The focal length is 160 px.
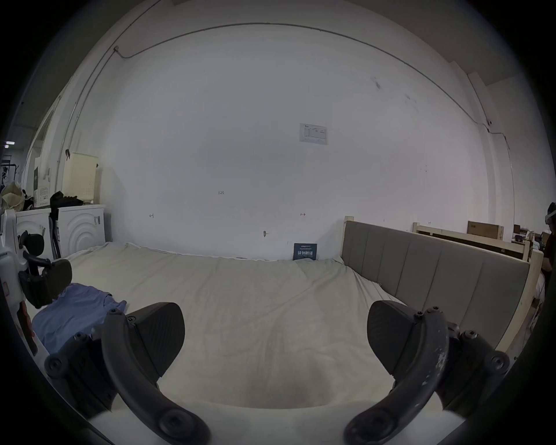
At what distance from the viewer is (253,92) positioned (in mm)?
1075

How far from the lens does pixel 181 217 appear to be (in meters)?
1.14

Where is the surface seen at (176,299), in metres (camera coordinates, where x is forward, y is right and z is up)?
(0.510, -0.389, -0.292)

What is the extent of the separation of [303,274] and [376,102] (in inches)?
66.17

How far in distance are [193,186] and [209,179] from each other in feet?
0.46

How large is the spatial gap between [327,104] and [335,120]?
0.16 metres

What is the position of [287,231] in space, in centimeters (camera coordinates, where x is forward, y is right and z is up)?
(120.5, 6.7, -6.6)

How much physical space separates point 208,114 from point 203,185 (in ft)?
2.00

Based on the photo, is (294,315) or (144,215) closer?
(294,315)

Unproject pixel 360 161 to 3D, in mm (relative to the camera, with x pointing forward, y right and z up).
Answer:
(1182, 673, 506)

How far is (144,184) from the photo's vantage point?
3.588 ft

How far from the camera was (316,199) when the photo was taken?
1.20 m

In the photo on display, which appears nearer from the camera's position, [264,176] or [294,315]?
[294,315]

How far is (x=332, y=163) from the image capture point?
1.17 meters

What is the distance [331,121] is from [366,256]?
1063mm

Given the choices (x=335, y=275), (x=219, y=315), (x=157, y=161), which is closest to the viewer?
(x=219, y=315)

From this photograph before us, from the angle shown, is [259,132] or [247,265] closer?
[247,265]

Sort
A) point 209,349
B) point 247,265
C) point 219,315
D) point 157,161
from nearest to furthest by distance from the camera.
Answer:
point 209,349 → point 219,315 → point 247,265 → point 157,161

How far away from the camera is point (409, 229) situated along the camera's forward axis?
4.162 ft

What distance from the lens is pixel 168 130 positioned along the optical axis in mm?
1061

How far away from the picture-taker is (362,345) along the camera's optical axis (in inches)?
13.34

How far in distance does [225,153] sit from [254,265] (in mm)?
837

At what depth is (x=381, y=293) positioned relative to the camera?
0.56 m
